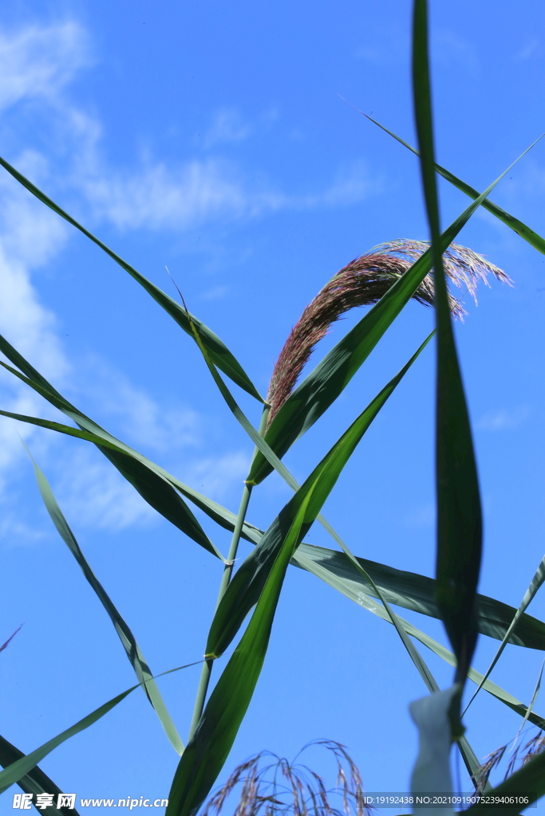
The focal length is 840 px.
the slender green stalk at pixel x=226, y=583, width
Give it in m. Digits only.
0.006
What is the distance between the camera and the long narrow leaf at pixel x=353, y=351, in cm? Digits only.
65.7
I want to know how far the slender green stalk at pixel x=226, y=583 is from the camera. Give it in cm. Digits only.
70.4
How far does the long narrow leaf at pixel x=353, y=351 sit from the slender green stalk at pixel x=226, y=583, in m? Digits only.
0.224
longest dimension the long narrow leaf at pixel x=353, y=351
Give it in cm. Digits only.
35.0
